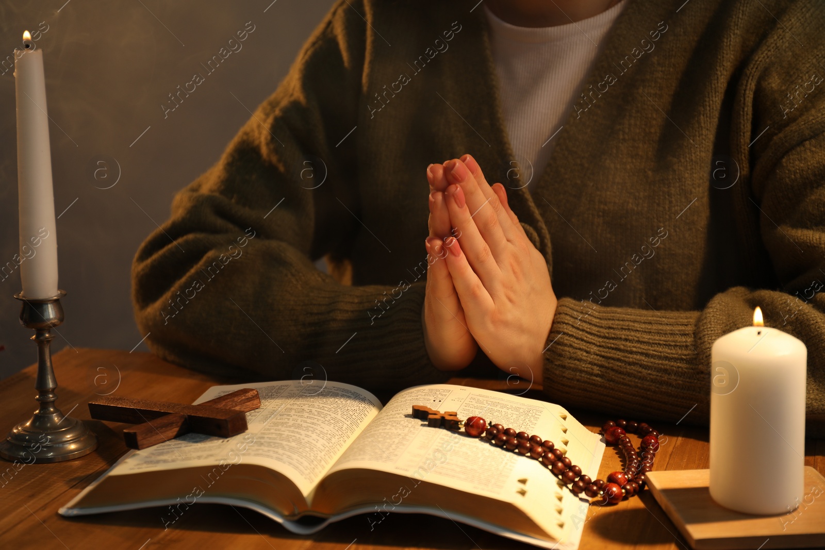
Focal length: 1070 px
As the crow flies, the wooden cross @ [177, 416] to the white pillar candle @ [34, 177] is 7.4 in.
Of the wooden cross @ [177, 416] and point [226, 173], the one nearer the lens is the wooden cross @ [177, 416].
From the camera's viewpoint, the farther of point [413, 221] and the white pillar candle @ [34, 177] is point [413, 221].
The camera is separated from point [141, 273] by 39.0 in.
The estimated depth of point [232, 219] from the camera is 40.2 in.
